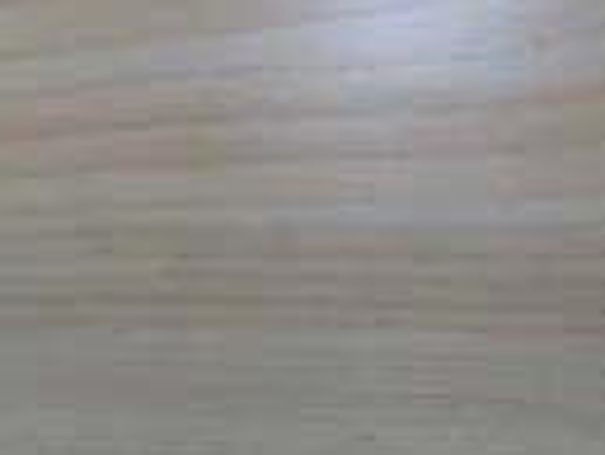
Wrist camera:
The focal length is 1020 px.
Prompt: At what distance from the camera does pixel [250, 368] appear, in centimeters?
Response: Roughly 13.3 cm.

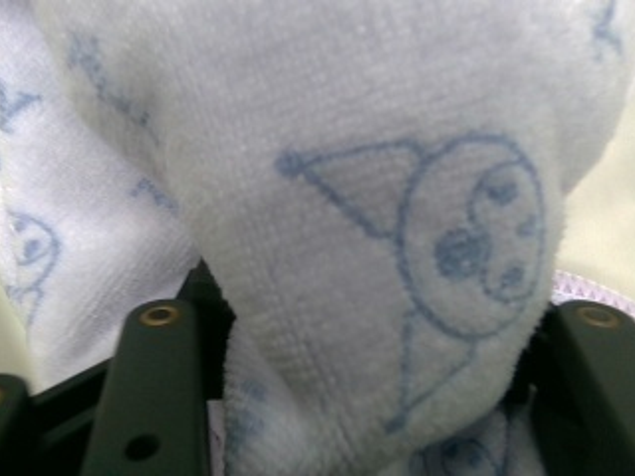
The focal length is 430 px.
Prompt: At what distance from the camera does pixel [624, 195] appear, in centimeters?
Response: Roughly 11.6 cm.

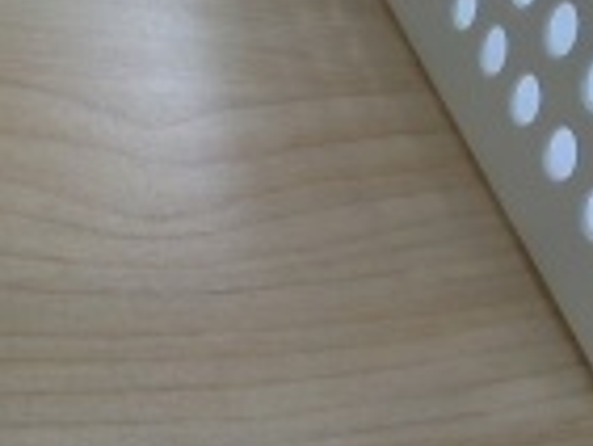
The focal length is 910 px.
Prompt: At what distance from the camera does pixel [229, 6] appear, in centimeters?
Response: Roughly 20.9 cm.

